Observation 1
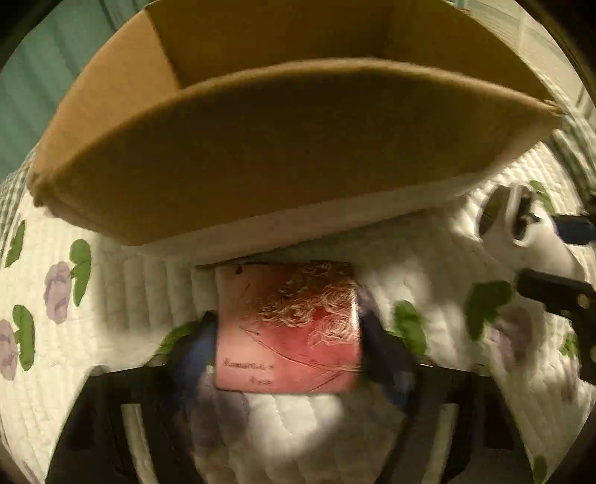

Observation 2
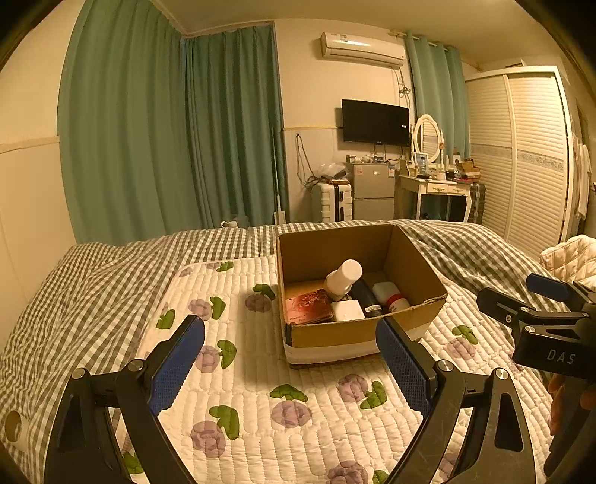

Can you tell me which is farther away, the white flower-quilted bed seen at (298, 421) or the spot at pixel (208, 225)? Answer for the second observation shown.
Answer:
The spot at pixel (208, 225).
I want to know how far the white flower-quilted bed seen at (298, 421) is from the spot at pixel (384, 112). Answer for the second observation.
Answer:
2.460 m.
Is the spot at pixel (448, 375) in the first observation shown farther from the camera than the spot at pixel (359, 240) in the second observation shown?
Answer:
No.
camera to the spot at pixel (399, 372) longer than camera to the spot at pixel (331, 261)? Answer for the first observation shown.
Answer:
No.
